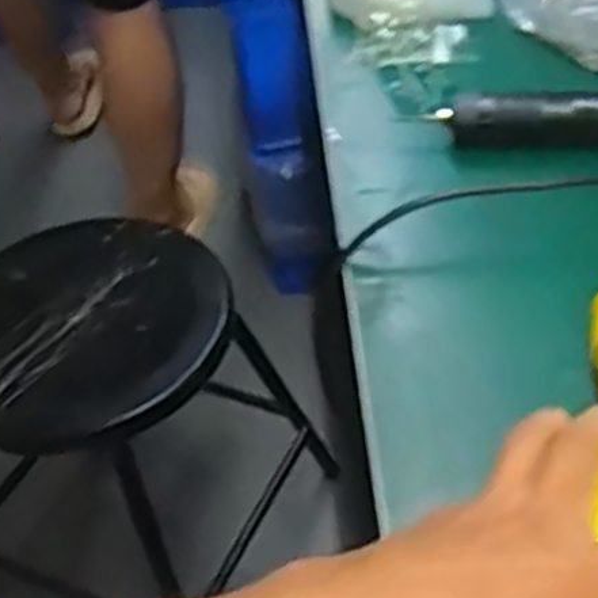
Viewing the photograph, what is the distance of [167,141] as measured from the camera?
4.923 feet

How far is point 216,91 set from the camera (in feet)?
6.062

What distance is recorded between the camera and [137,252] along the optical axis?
104.9cm

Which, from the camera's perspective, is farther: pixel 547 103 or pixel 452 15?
pixel 452 15

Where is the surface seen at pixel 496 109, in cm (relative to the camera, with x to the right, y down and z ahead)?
(13.5, -13.0, 64.0)

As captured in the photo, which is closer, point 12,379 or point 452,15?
point 452,15

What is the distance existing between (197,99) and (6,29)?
42.8cm

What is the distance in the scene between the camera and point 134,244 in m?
1.056

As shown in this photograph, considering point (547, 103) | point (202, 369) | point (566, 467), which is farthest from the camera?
point (202, 369)

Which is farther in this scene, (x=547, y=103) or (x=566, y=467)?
(x=547, y=103)

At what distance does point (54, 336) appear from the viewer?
99.6 cm

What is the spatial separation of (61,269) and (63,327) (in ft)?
0.258

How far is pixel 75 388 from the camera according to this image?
3.104ft

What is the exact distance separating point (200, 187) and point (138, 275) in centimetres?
70.8

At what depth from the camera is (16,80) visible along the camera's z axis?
80.91 inches

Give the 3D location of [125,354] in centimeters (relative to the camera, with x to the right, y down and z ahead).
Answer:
(-17.1, 5.5, 96.3)

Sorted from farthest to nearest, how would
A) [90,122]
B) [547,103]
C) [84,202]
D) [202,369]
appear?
[90,122]
[84,202]
[202,369]
[547,103]

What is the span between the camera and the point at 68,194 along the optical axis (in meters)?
1.484

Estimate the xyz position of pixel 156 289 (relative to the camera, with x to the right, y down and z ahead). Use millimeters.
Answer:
(-149, -11, 1017)

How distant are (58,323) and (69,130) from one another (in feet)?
2.924

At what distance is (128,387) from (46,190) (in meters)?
0.683

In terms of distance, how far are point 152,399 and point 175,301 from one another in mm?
117

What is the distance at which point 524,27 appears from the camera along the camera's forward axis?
735 millimetres
